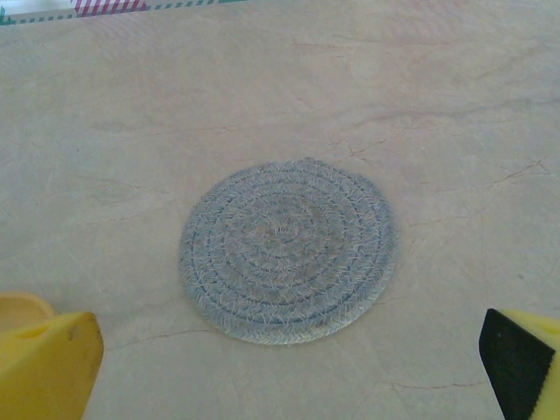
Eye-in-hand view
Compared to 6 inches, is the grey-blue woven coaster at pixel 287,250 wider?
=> No
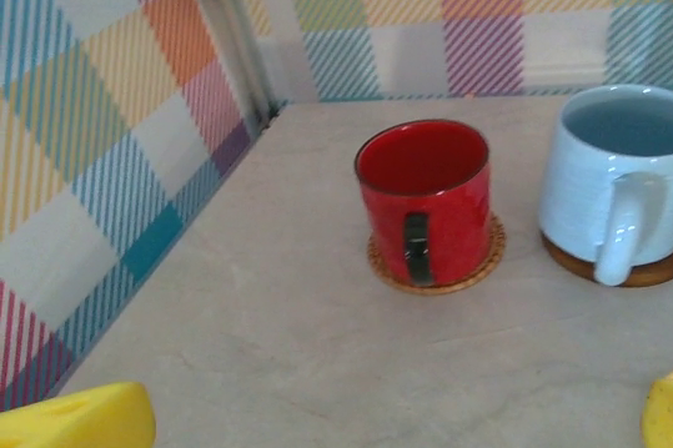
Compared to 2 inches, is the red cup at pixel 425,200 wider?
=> Yes
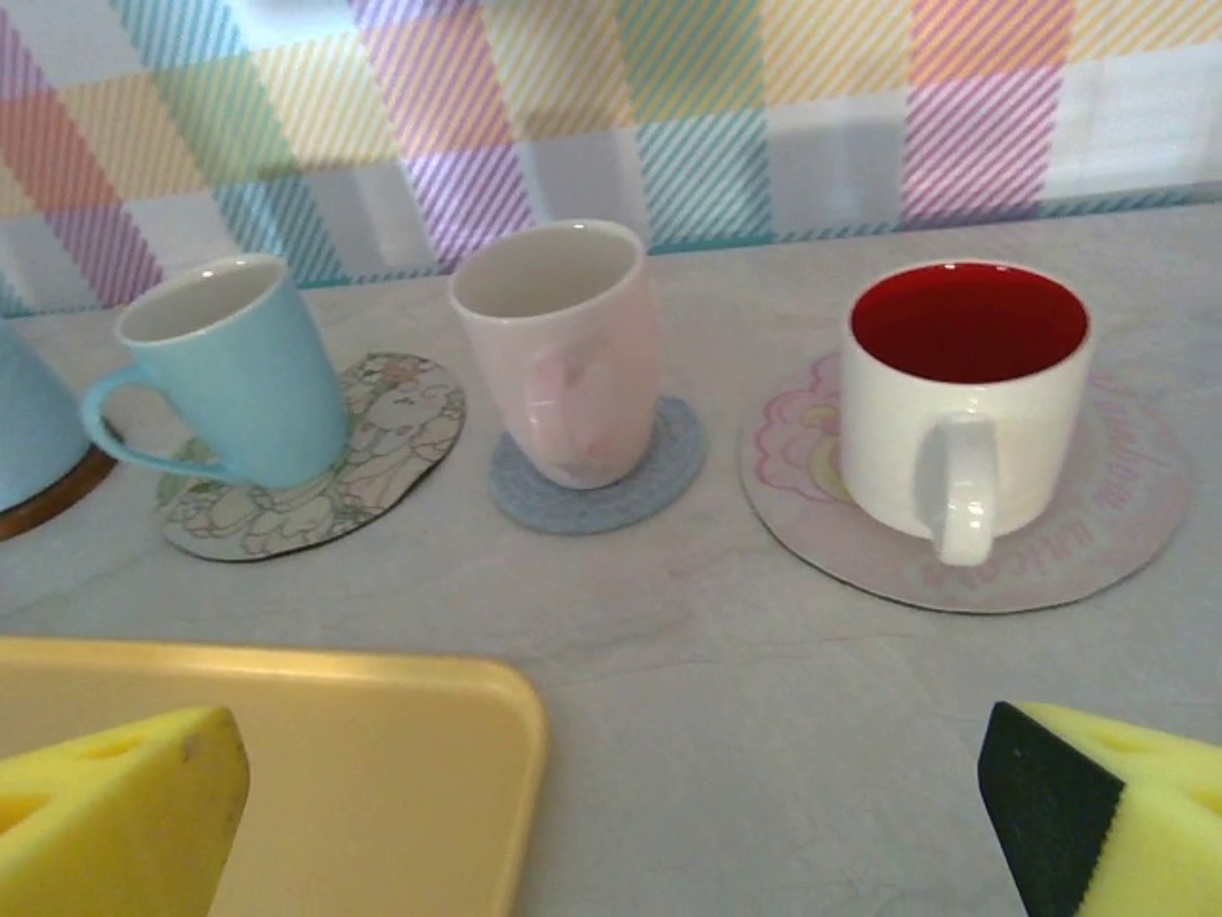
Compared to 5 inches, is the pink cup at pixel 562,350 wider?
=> No
